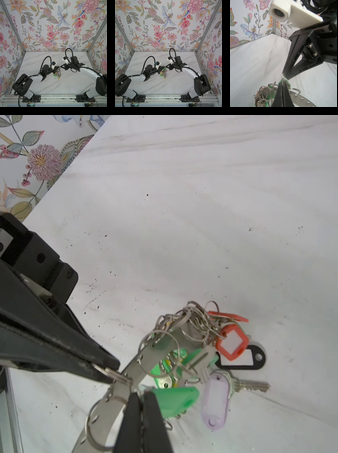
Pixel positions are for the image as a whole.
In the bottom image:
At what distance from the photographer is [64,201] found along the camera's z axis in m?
0.50

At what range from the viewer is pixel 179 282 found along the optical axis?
0.30m

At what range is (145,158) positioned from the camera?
1.406ft

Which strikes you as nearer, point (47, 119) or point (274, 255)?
point (274, 255)

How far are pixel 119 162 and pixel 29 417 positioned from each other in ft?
1.51

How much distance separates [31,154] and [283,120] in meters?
0.56

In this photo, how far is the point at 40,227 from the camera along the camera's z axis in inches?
19.96

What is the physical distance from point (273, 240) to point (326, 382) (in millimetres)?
140

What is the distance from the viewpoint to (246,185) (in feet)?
1.03

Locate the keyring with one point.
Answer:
[82,452]

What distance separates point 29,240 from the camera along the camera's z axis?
0.14m

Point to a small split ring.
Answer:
(118,374)

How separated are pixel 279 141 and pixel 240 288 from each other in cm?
19.9

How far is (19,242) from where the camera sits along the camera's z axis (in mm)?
136

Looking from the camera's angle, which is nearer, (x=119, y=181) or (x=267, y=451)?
(x=267, y=451)

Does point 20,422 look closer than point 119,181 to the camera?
Yes

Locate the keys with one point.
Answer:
[211, 339]

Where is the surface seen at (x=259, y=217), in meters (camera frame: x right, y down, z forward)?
(0.107, -0.076, 0.292)

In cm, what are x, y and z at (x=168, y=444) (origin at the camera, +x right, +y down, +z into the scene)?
(-0.1, 4.4, 6.9)

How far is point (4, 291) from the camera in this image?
10.1 cm
